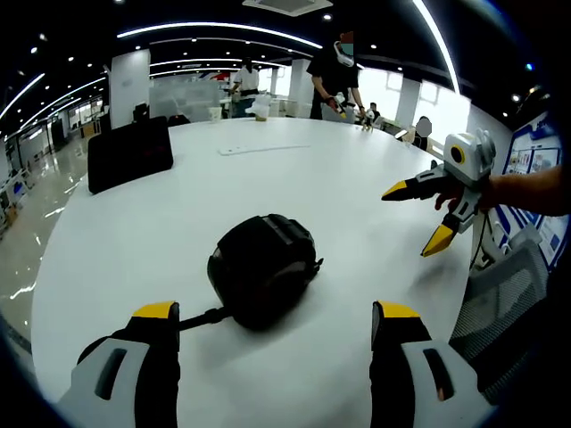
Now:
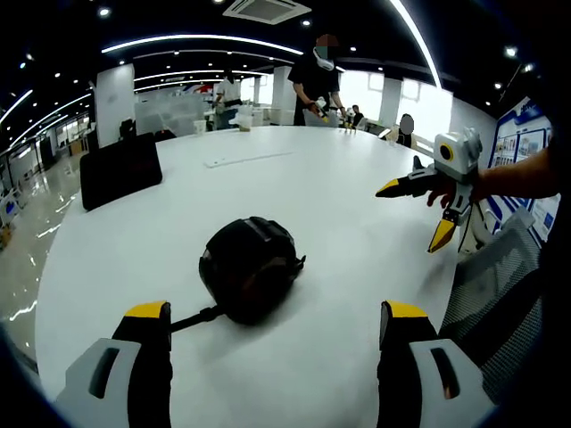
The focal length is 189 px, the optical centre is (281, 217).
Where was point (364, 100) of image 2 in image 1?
[382, 98]
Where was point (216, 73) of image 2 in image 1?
[233, 62]
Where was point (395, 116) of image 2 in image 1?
[412, 117]
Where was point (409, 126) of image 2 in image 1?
[425, 128]
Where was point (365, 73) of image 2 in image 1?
[384, 72]
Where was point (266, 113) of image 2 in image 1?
[282, 105]
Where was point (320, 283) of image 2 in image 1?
[335, 288]
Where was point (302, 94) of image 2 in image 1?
[320, 88]
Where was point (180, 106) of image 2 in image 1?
[196, 92]
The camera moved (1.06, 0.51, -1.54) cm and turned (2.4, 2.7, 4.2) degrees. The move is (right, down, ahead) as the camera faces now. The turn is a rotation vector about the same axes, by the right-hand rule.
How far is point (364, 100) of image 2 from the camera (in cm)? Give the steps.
Match in image 1: (382, 98)
Lens distortion: too large to triangulate
Depth ≈ 458.2 cm
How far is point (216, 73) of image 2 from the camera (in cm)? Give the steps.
Match in image 1: (233, 62)
Lens distortion: too large to triangulate
Depth ≈ 501.5 cm
